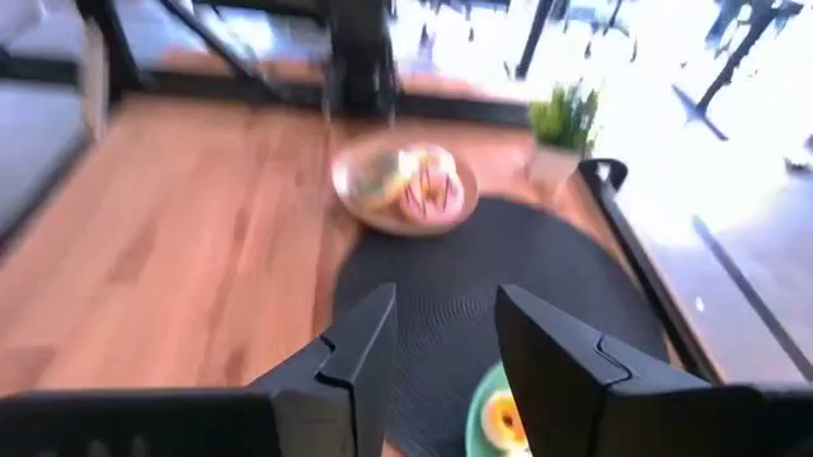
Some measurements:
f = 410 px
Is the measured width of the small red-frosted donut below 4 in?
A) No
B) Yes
B
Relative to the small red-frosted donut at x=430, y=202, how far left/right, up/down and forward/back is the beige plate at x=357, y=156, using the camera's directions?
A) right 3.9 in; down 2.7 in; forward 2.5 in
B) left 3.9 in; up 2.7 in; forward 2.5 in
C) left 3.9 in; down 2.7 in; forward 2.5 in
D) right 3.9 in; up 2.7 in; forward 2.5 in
B
